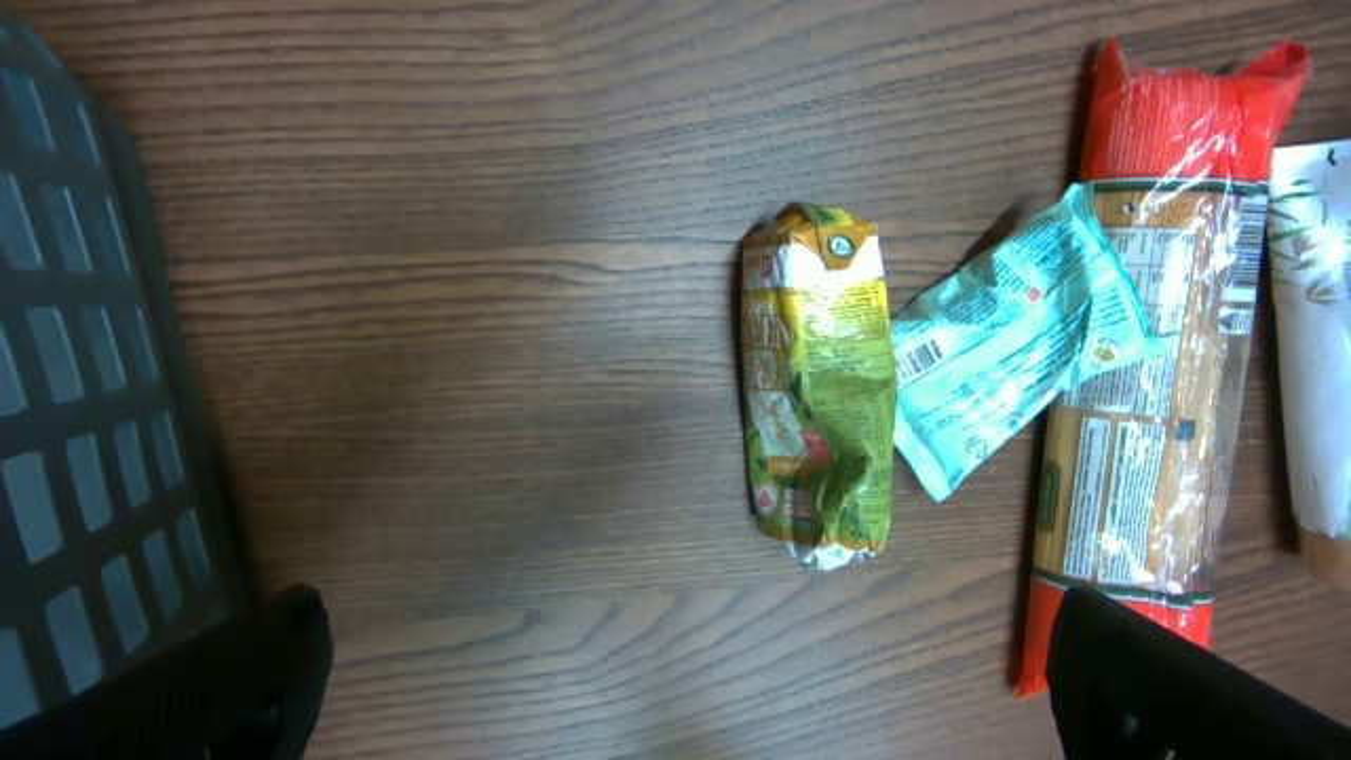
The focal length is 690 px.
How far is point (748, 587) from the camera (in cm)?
32.5
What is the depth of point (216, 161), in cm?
27.0
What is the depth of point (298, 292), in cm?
28.0
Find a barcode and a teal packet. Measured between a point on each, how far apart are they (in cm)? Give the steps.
Barcode: pixel (1240, 286), depth ≈ 29.1 cm
Teal packet: pixel (1029, 324), depth ≈ 29.1 cm
Offset in the image plane ≈ 9.3 cm
Depth offset = 29.1 − 29.1 = 0.0 cm
Total distance = √(offset in the image plane² + depth offset²) = √(9.3² + 0.0²) = 9.3 cm
